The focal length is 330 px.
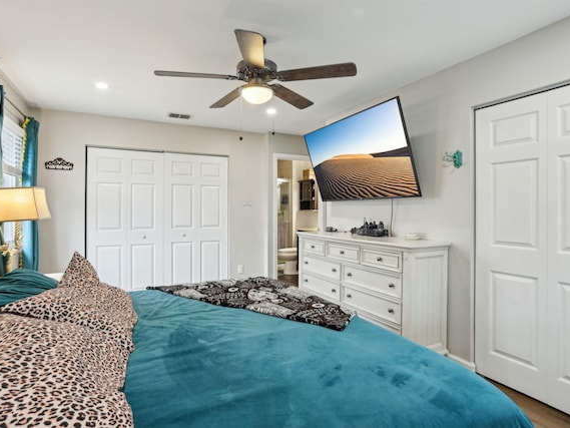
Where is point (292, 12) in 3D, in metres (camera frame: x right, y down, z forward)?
(0.04, -1.25, 2.03)

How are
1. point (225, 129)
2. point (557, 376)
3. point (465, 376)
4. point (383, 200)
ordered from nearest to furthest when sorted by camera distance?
point (465, 376) → point (557, 376) → point (383, 200) → point (225, 129)

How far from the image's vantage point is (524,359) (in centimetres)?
234

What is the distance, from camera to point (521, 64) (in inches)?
92.8

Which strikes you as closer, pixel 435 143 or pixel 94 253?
pixel 435 143

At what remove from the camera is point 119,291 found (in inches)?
76.1

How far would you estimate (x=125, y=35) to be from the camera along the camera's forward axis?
89.0 inches

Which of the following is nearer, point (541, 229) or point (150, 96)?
point (541, 229)

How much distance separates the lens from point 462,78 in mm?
2735

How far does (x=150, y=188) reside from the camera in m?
4.45

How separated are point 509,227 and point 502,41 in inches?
52.6

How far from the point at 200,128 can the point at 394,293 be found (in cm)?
348

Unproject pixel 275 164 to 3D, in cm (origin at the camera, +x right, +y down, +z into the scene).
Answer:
(-15, -77, 513)

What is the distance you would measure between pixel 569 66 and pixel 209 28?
232 cm

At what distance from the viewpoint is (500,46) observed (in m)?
2.47

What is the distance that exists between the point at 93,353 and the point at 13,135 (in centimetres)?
342

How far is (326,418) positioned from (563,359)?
2.06 metres

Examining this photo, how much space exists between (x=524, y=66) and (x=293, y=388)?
8.60ft

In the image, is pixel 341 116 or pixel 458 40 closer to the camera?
pixel 458 40

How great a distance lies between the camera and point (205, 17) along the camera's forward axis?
2072 millimetres

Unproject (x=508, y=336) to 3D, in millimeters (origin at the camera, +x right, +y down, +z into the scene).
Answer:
(1620, 888, 2429)

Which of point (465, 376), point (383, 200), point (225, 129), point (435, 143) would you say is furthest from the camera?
point (225, 129)

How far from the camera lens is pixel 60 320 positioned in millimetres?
1224
